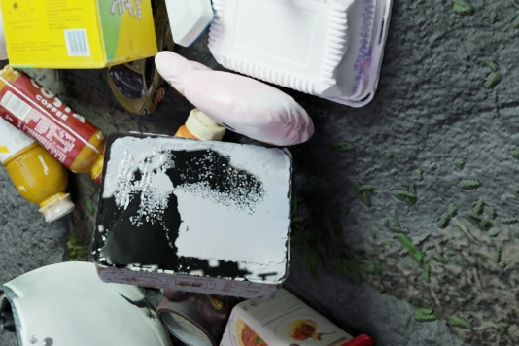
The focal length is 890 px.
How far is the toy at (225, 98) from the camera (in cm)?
84.8
